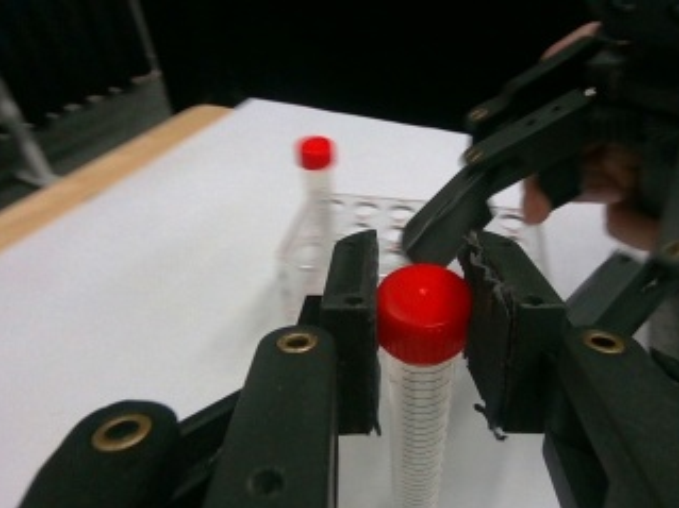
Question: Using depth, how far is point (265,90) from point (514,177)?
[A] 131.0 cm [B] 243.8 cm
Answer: A

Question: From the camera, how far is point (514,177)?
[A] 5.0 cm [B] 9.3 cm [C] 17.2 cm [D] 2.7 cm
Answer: C

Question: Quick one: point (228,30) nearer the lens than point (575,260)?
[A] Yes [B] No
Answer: B

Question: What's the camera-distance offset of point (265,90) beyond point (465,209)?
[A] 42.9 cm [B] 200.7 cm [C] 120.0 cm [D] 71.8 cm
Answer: C

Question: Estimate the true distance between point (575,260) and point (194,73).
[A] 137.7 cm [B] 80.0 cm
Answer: A

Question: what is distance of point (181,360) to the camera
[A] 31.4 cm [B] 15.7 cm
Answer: A

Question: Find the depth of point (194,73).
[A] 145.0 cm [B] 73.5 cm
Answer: A

